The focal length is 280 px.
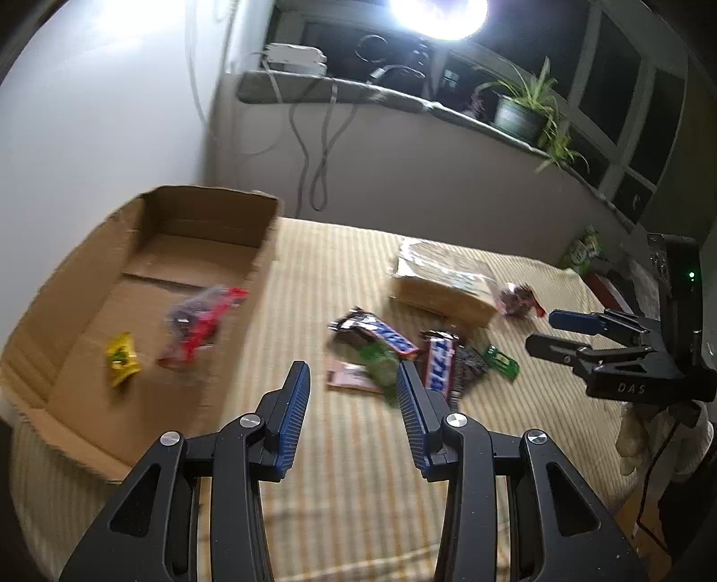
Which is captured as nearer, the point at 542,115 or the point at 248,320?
the point at 248,320

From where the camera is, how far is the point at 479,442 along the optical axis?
0.065m

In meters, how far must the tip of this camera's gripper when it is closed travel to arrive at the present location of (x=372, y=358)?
0.080

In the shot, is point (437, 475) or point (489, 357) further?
point (489, 357)

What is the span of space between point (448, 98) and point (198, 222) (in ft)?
4.437

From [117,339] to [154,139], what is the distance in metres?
0.331

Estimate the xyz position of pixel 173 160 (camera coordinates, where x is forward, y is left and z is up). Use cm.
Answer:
(37.1, 32.2, 24.5)

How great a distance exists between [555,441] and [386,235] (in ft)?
1.066

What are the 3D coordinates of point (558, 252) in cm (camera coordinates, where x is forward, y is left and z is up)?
(81.9, -77.2, 17.1)

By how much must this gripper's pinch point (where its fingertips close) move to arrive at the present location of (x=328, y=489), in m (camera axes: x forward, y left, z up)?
(0.008, 0.015, -0.083)

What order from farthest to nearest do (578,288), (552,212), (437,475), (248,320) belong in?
(552,212) > (578,288) > (248,320) > (437,475)

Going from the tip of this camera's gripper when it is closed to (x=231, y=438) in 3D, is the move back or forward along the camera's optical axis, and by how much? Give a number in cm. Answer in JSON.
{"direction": "back", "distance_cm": 6.2}

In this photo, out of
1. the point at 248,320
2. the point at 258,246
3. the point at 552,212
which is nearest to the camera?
the point at 248,320

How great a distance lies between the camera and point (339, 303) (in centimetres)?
25.9

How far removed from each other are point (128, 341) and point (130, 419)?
0.061 m

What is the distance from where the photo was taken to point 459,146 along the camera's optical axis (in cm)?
56.8

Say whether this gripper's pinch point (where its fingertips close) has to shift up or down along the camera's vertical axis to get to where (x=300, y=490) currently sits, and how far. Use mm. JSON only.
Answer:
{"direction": "down", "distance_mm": 81}

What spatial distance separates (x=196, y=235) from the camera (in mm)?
273

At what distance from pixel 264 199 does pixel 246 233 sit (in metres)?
0.046

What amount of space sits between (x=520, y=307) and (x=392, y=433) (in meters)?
0.226

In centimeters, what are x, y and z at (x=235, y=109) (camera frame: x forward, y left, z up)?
(47.1, 26.5, 42.2)

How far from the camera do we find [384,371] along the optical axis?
7.95 inches

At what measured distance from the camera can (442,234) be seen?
743 millimetres

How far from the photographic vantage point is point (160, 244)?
0.252m

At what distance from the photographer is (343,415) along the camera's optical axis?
18.0 centimetres

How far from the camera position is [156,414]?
13.7cm

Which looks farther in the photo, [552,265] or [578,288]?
[552,265]
